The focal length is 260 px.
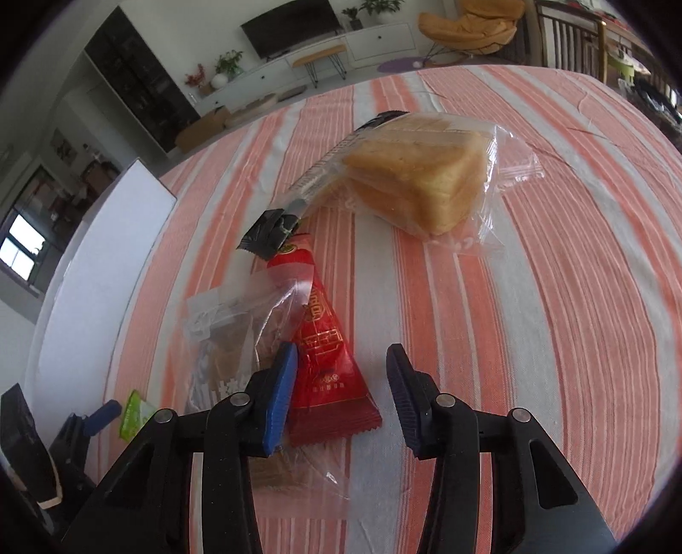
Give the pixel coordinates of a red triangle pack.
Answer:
(326, 362)

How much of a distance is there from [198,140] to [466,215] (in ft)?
9.84

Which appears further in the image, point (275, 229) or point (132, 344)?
point (132, 344)

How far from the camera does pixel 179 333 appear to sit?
0.633 feet

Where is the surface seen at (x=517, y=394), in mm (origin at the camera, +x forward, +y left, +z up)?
(93, -84, -52)

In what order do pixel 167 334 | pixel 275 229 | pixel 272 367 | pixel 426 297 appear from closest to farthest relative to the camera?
1. pixel 272 367
2. pixel 426 297
3. pixel 275 229
4. pixel 167 334

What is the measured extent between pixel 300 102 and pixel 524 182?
1.214 feet

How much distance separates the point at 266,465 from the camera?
116mm

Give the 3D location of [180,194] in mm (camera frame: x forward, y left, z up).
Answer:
(350, 251, 140)

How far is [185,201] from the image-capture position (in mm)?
323

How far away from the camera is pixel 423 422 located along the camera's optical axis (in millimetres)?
65

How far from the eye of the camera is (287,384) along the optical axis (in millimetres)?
95

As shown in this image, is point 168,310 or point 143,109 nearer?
point 168,310

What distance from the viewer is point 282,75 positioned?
75.56 inches

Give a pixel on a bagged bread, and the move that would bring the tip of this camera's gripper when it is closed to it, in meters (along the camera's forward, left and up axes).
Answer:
(419, 179), offset (-0.010, -0.040, 0.087)

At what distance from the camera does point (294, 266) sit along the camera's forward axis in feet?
0.46

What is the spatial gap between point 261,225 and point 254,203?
8.9 centimetres

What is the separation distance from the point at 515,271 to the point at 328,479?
0.483ft

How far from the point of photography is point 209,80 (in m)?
1.97
